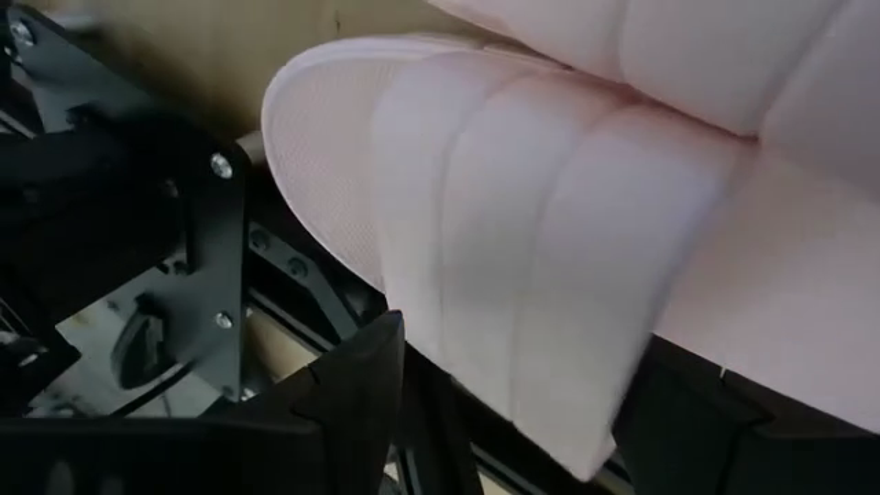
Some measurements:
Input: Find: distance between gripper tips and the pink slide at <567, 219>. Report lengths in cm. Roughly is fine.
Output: 4 cm
